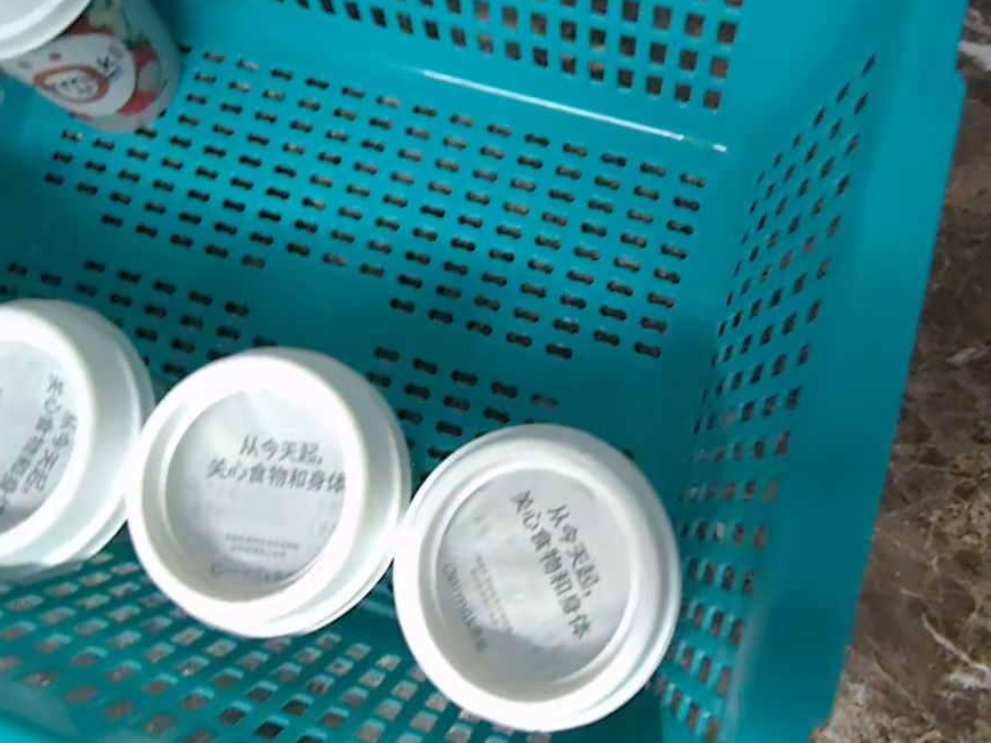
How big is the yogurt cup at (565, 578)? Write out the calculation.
True span ≈ 6.9 cm
Edge pixels: (394, 578), (679, 578)
Apparent span = 679 - 394 = 285 px
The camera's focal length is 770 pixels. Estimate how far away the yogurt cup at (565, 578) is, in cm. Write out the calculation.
Depth = focal length · true span / apparent span = 770 · 6.9 / 285 = 18.6 cm
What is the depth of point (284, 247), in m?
0.293
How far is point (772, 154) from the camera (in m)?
0.257
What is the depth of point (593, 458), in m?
0.190
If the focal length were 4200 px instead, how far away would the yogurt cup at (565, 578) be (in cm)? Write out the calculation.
Depth = focal length · true span / apparent span = 4200 · 6.9 / 285 = 101.7 cm
